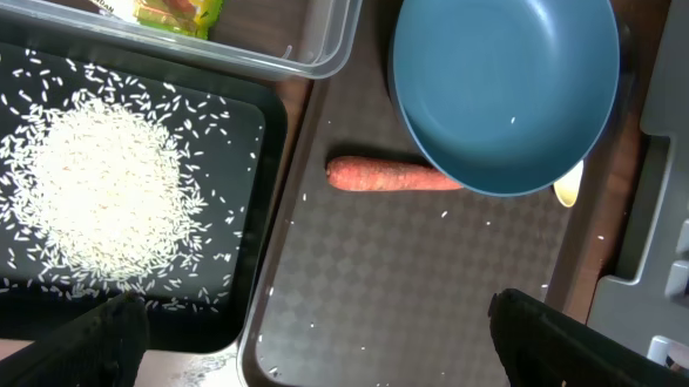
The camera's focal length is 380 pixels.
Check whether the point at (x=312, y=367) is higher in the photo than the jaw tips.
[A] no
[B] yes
A
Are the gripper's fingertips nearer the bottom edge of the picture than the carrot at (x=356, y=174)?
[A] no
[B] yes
B
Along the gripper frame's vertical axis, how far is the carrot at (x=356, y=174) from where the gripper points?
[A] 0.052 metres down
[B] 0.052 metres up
A
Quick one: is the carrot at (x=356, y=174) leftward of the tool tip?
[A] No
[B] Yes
A
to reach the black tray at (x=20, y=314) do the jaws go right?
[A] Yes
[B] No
B
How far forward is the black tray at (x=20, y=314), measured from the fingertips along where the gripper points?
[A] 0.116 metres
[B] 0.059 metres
A
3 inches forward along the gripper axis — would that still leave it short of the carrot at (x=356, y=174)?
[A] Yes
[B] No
A
